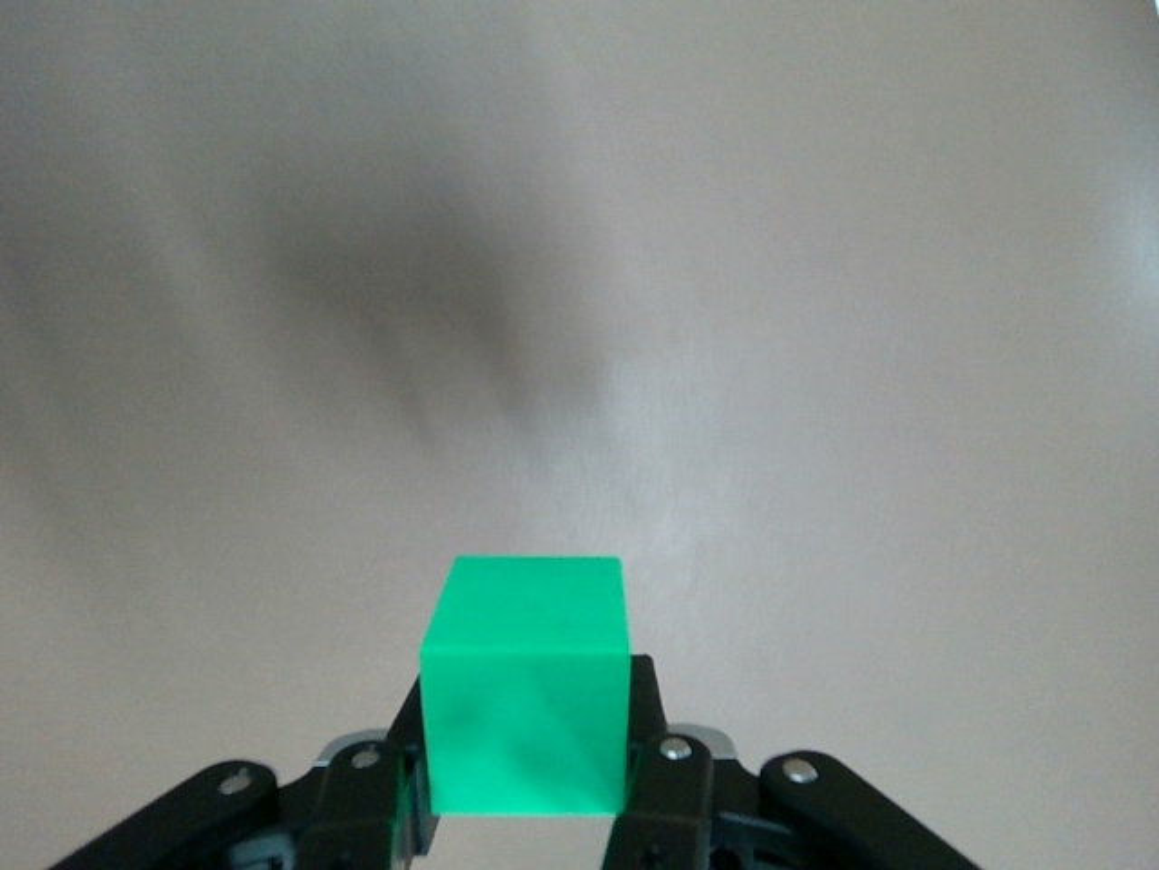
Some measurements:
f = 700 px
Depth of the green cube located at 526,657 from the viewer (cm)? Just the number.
11.2

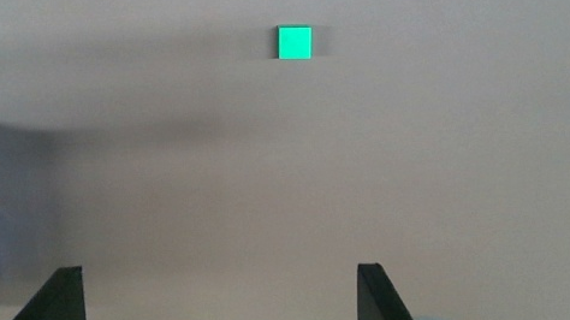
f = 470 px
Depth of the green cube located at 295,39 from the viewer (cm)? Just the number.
51.8

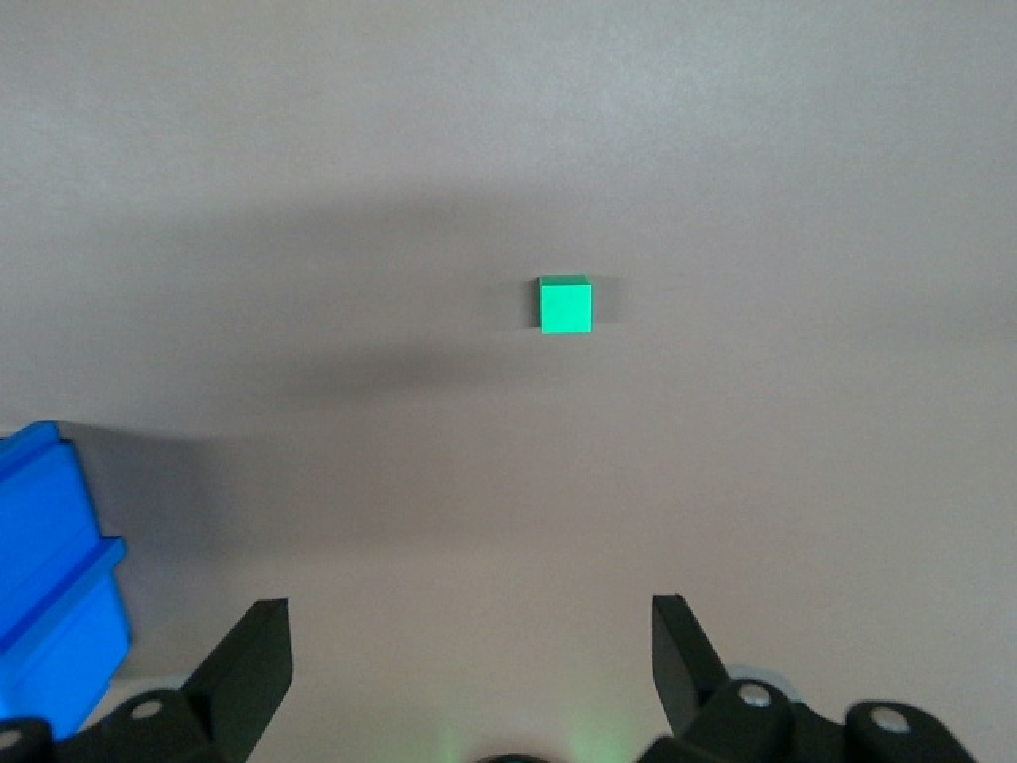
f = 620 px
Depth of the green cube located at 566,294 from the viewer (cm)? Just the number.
43.1

